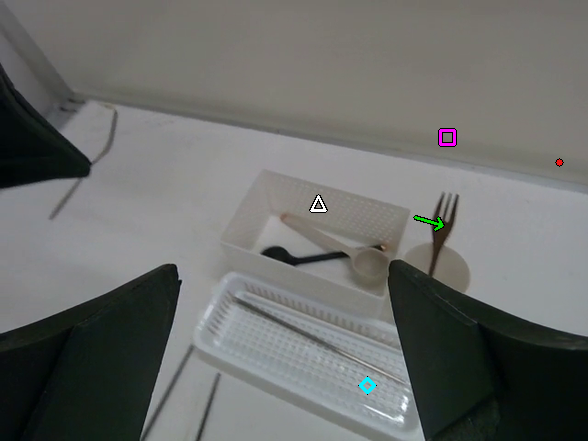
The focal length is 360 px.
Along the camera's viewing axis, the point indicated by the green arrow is 0.40 metres out.
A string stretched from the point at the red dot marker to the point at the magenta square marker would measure 0.16 metres.
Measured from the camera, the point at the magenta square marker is 0.57 metres away.
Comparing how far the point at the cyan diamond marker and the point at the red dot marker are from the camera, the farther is the point at the red dot marker.
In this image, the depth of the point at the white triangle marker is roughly 0.49 metres.
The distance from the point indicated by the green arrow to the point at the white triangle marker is 0.16 metres.
